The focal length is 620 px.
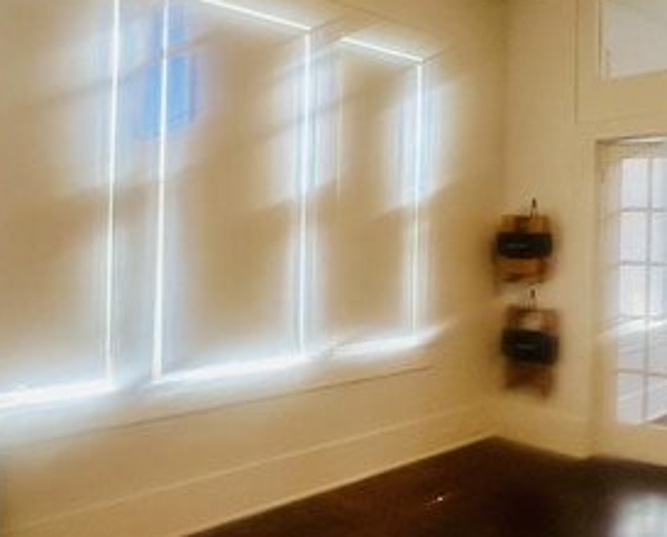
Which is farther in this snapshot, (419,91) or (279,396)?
(419,91)

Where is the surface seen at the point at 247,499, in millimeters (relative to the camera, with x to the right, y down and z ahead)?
(-440, 1157, 3238)

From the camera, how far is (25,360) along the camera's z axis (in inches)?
99.4

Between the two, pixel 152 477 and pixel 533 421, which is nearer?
pixel 152 477

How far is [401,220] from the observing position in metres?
4.00

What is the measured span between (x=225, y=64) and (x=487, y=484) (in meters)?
2.77

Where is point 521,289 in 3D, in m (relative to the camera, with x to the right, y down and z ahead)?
(1.38, 0.13, 4.58)

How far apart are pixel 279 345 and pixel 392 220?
1119 mm

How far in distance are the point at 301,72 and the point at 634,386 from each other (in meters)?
2.99

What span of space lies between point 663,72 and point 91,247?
3498mm

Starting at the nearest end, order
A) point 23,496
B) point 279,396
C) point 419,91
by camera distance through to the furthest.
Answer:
point 23,496, point 279,396, point 419,91

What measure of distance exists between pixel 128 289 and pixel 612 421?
3.27 metres

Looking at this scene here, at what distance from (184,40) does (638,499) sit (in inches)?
135

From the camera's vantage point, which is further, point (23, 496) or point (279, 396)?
point (279, 396)

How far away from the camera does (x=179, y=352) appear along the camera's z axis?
2.98m

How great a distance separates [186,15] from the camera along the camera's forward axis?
2866 millimetres

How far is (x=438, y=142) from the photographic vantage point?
4147mm

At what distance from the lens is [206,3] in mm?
2935

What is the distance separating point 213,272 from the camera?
3.07m

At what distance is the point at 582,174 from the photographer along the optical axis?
422cm

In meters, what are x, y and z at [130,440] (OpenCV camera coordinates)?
(-0.91, 0.75, 2.81)

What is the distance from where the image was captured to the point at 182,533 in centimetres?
298

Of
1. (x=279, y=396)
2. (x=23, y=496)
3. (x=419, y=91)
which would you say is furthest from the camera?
(x=419, y=91)
